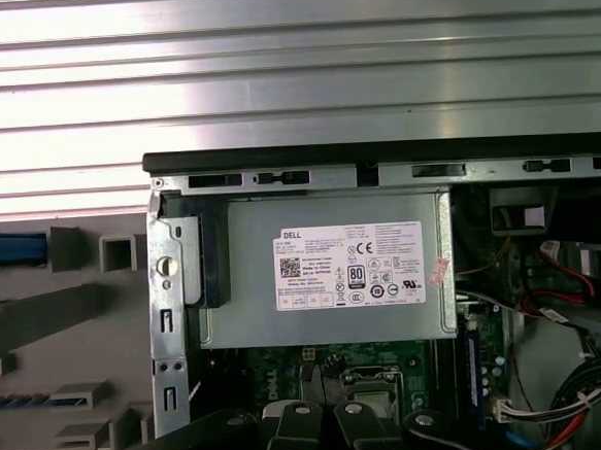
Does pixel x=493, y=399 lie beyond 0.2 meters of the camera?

Yes

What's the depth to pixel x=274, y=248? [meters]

0.212 meters

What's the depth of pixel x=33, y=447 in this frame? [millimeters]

355 millimeters

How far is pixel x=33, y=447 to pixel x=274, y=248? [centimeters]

32.3 centimeters

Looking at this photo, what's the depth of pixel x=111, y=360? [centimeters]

36.0 centimeters

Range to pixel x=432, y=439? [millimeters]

88 millimeters

